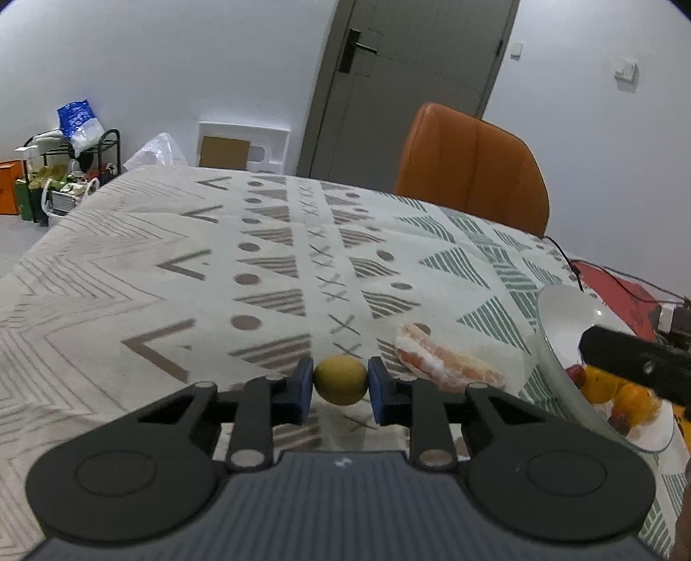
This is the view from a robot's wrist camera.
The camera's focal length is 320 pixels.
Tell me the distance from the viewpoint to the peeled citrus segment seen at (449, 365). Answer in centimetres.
19.2

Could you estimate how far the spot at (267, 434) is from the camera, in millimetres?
69

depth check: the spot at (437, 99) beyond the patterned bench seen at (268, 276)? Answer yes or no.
yes

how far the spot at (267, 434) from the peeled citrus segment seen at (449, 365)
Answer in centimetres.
15.0

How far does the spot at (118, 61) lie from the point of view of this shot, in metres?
1.008

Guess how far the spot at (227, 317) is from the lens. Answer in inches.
7.6

